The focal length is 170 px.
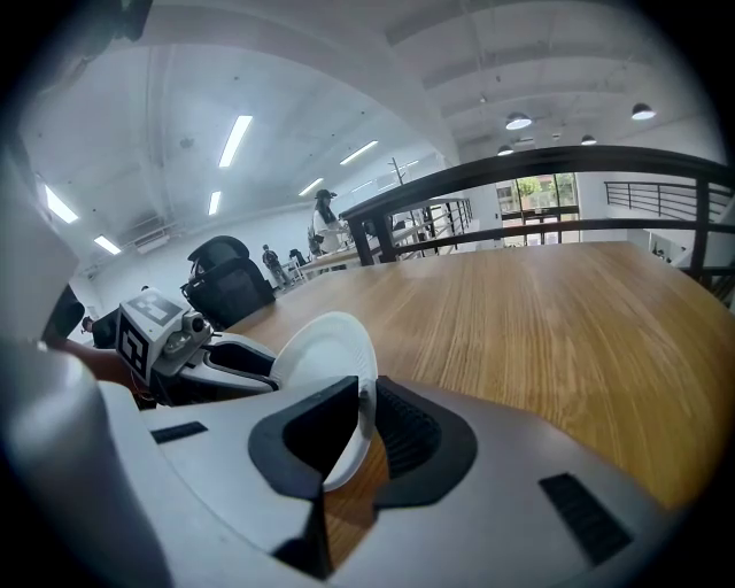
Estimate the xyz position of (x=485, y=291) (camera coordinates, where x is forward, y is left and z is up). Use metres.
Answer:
(0.267, -0.212, 0.005)

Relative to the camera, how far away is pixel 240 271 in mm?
619

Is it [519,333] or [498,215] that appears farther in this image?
[498,215]

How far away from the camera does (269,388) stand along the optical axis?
14.4cm

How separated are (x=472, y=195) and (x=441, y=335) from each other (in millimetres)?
8793

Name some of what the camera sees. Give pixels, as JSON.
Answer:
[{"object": "bowl", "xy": [327, 351]}]

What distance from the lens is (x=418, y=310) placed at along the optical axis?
28.9 cm

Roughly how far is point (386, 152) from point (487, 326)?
6301mm

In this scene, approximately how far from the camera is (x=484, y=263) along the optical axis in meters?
0.37

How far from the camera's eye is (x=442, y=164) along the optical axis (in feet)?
12.87

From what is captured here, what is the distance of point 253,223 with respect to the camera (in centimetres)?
500.4

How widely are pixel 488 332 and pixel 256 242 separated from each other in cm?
655.4

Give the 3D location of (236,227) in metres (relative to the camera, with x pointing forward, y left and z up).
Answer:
(4.618, 4.083, 2.105)

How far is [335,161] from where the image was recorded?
16.614ft

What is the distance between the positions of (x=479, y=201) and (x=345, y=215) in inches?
331.13

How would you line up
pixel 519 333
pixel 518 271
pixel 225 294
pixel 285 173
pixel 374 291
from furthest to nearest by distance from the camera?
pixel 285 173
pixel 225 294
pixel 374 291
pixel 518 271
pixel 519 333

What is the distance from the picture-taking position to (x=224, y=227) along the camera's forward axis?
434.0 cm

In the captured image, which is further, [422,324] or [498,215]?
[498,215]
